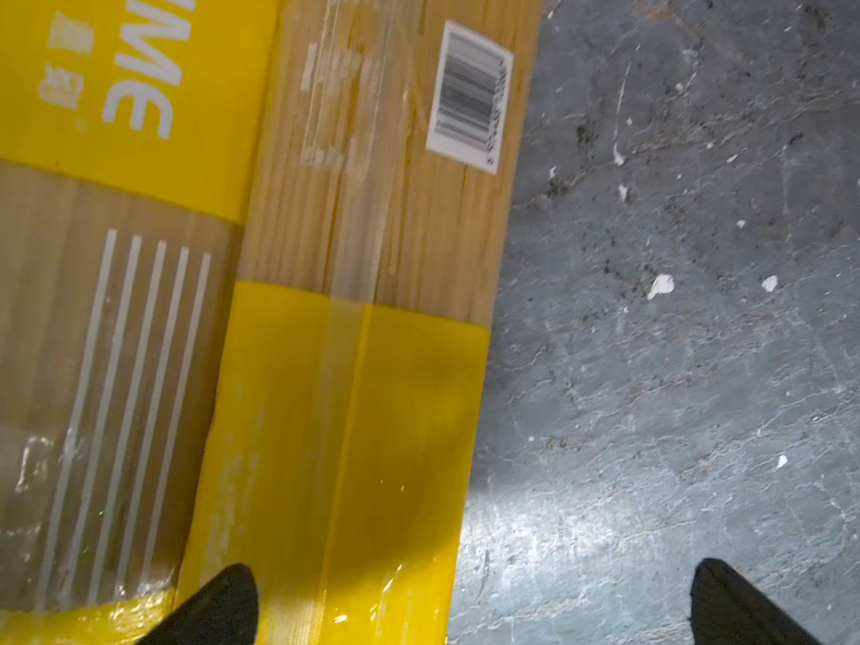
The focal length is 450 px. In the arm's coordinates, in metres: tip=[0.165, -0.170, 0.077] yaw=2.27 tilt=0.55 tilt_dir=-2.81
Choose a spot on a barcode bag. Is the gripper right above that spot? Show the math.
Barcode bag: at (362, 446)
Where the gripper would land: (444, 522)
Offset right in the image ≈ -0.025 m
Offset up in the image ≈ 0.025 m
Image right, in the arm's axes = (cos(yaw), sin(yaw)) = (cos(2.27), sin(2.27)) = (-0.644, 0.765)
Image up, in the arm's axes = (-sin(yaw), cos(yaw)) = (-0.765, -0.644)
Move = offset right × image right + offset up × image up = -0.025 × (-0.644, 0.765) + 0.025 × (-0.765, -0.644) = (-0.003, -0.035) m
New position = tip + move = (0.165, -0.170) + (-0.003, -0.035) = (0.162, -0.205) m
Length of the move = √((-0.003)² + (-0.035)²) = 0.035 m
Lined up (within 0.02 m)? 0.035 ≥ 0.02, so no
